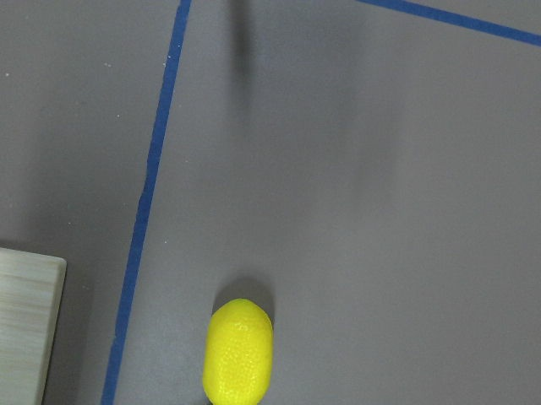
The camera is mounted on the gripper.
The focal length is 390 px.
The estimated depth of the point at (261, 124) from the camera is 33 centimeters.
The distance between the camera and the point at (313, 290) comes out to 33 centimeters.
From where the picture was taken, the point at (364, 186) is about 33 centimeters away.
